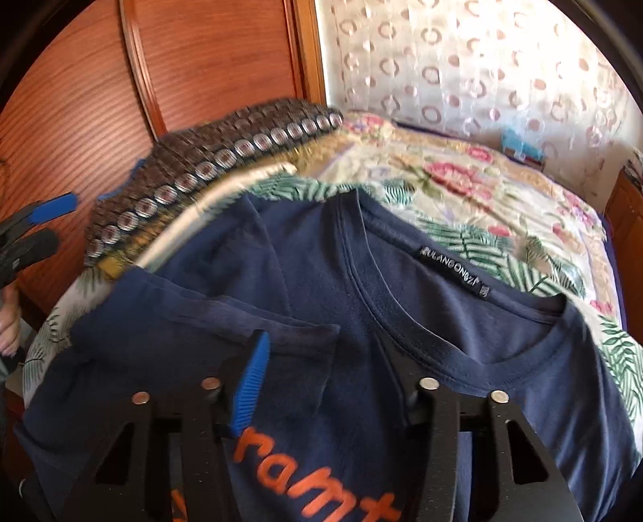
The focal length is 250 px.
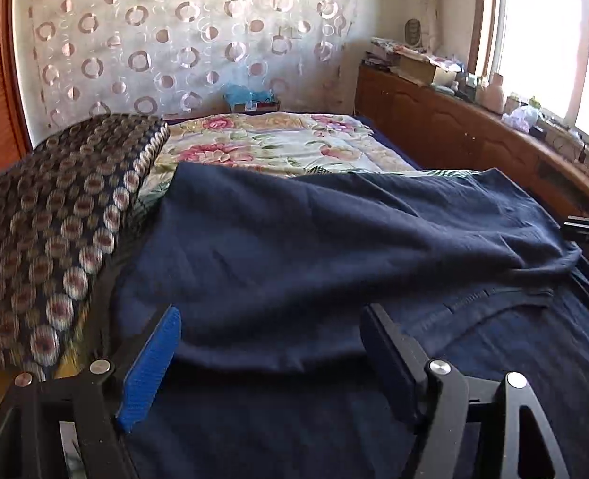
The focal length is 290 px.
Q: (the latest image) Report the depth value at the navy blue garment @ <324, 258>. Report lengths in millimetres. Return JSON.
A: {"value_mm": 207}
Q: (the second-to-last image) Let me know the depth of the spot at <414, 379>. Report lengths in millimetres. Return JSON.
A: {"value_mm": 78}
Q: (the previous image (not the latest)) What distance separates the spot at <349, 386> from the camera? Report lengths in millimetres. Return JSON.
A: {"value_mm": 114}
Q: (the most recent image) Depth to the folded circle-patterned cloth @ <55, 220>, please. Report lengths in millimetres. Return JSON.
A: {"value_mm": 131}
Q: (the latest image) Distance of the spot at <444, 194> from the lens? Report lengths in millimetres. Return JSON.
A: {"value_mm": 315}
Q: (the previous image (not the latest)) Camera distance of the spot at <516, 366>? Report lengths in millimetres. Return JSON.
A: {"value_mm": 102}
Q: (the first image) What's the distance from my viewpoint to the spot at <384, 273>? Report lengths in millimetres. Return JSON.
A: {"value_mm": 157}
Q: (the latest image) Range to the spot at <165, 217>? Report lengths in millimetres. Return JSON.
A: {"value_mm": 210}
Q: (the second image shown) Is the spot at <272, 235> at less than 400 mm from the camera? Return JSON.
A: {"value": true}
